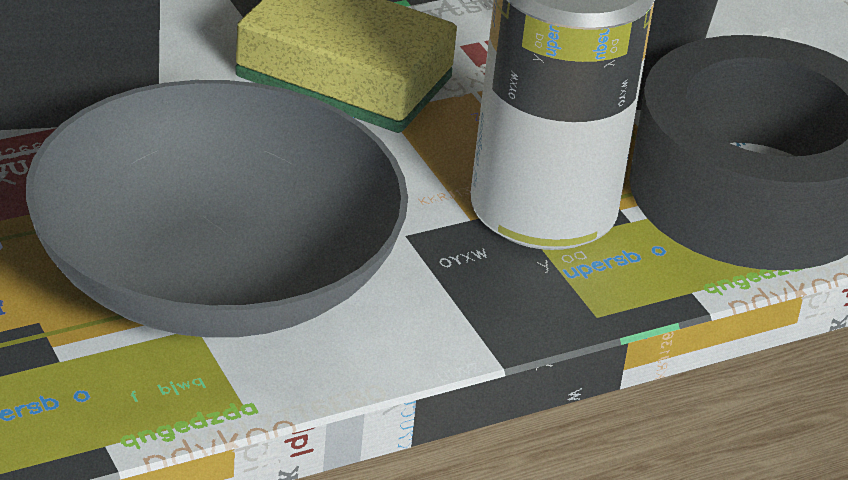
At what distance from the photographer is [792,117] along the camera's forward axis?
1069 millimetres

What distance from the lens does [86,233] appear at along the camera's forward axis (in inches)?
38.23

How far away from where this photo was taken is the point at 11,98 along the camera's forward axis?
1034 mm

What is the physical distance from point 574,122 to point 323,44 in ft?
0.509

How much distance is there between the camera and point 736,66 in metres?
1.055

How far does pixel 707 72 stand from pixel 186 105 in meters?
0.235

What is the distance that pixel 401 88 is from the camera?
105.1 centimetres

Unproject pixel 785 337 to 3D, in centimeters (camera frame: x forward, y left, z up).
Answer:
(101.3, -15.8, -4.3)

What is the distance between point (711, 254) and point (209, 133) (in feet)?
0.742

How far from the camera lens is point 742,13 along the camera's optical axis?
117.4 cm

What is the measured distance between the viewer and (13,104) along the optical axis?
103.6 cm

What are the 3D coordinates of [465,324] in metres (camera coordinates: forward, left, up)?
(0.964, -0.017, -0.035)

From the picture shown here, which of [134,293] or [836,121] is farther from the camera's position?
[836,121]

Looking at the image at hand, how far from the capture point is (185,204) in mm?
1004

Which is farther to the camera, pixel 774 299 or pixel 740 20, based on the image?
pixel 740 20

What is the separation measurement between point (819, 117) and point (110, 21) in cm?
32.4

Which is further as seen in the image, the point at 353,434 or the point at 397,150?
the point at 397,150

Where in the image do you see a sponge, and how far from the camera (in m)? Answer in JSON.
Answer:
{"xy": [349, 55], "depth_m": 1.059}
